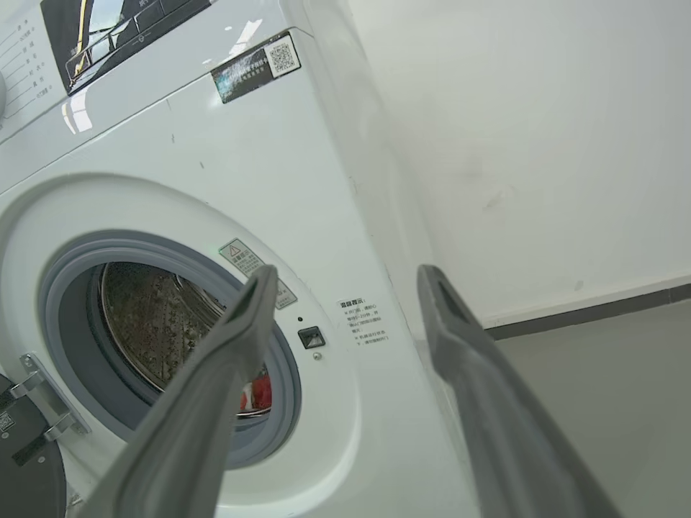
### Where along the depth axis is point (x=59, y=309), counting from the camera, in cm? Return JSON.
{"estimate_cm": 41.5}

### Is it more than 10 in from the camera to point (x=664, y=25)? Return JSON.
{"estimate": true}

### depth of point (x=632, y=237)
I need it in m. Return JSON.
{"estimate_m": 0.797}

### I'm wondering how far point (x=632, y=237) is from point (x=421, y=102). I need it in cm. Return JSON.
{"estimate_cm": 57.0}

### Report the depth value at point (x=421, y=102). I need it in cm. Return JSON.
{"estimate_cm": 78.7}

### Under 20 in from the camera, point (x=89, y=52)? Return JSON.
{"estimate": true}

